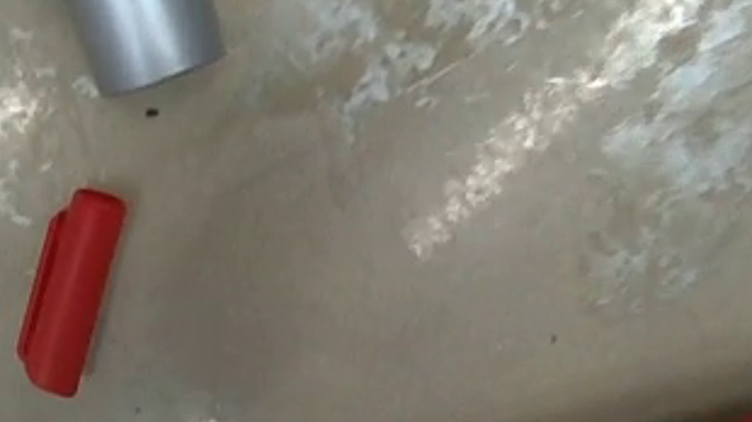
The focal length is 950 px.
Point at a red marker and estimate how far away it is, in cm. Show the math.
Location: (86, 229)
Opposite edges: (42, 389), (94, 192)
Span in the image = √((94 − 42)² + (389 − 192)²) = 204 px
Real span ≈ 4.2 cm
Distance from the camera = focal length × real span ÷ span in the image = 950 × 4.2 ÷ 204 = 19.6 cm
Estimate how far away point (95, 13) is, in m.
0.16
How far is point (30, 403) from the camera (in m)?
0.20
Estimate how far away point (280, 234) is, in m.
0.20
